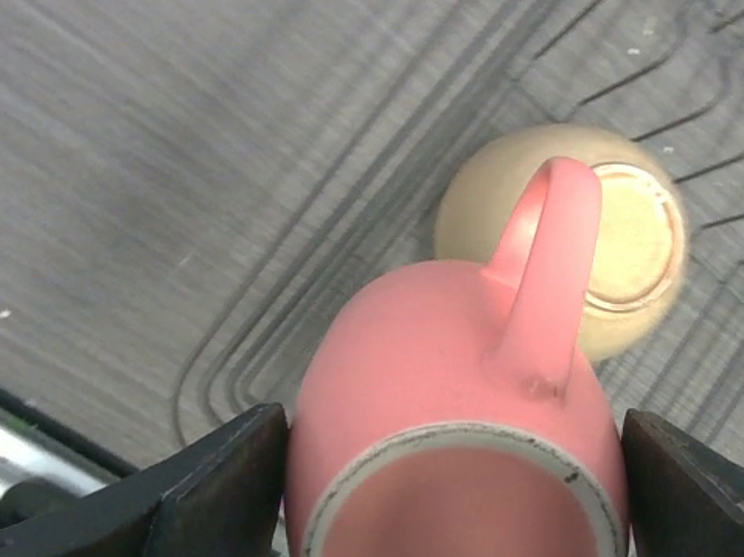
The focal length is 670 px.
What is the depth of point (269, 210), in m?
0.307
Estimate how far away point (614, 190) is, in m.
0.260
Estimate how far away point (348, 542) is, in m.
0.116
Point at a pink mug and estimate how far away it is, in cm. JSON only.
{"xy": [455, 487], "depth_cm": 11.6}
